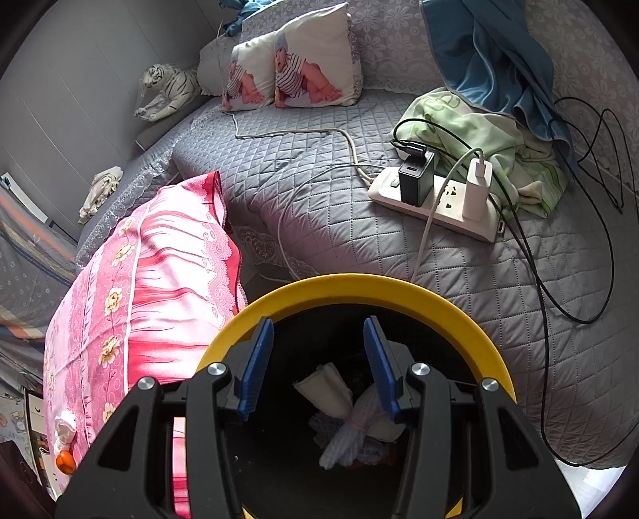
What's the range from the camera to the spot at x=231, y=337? 20.3 cm.
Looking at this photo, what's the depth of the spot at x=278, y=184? 47.6 cm.
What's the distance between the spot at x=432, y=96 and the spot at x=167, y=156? 132.9 cm.
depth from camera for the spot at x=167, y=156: 110.3 cm.
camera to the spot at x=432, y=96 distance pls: 36.6 cm.
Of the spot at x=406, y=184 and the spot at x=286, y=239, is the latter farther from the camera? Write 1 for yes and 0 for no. 1
